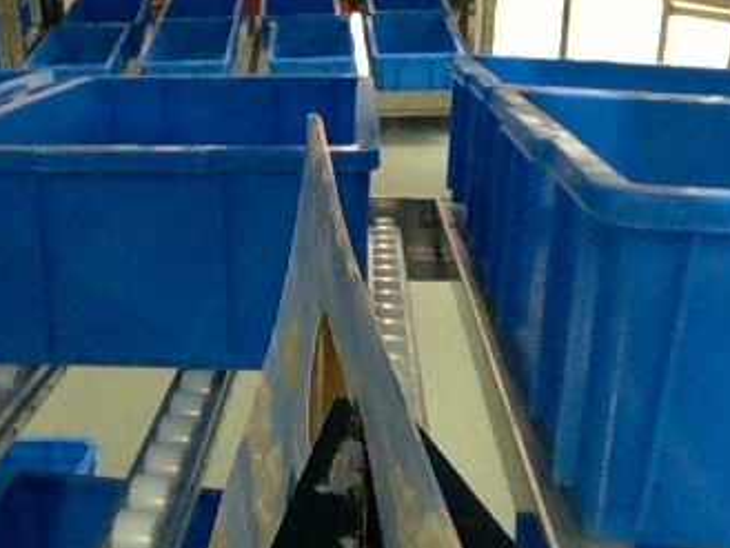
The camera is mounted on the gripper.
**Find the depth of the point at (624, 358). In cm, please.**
approximately 40.2 cm

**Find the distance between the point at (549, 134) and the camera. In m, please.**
approximately 0.489 m

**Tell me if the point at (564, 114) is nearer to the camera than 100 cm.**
yes

